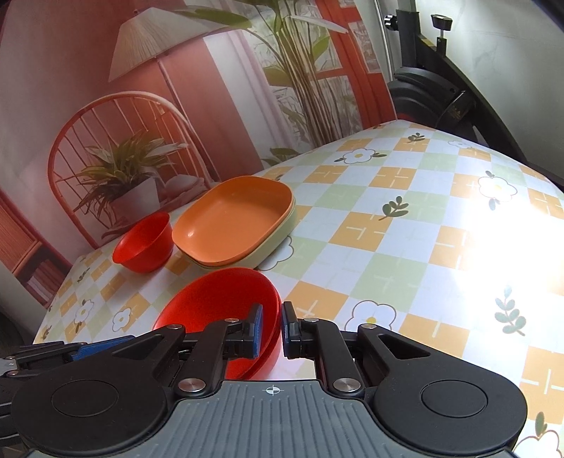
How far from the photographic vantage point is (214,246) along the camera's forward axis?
33.4cm

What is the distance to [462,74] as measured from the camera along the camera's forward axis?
408 millimetres

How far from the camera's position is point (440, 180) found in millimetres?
286

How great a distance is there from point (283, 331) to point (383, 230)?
8.21 inches

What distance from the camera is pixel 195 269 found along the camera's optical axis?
1.148 ft

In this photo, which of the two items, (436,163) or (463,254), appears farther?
(436,163)

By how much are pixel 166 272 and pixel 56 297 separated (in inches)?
16.64

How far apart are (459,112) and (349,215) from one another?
49.1cm

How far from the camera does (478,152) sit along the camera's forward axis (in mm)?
302

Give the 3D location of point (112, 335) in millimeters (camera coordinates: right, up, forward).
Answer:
(-226, -128, 312)

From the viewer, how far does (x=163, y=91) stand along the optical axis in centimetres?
48.3

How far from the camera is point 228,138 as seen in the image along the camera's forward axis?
601 mm

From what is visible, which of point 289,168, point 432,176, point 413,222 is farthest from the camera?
point 289,168

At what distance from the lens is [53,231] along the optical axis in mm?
574

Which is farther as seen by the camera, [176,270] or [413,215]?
[176,270]

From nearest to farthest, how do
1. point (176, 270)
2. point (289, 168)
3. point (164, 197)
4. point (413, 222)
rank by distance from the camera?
point (413, 222), point (176, 270), point (289, 168), point (164, 197)

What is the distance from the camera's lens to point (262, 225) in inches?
13.20

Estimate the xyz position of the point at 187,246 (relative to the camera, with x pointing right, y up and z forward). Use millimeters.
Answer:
(-110, -1, 336)

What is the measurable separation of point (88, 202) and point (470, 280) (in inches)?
31.00

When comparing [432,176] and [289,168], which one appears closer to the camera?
[432,176]

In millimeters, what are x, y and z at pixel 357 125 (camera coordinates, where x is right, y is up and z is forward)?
(230, 320, 618)

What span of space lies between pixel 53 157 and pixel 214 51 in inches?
18.40

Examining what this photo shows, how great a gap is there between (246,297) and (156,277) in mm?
247
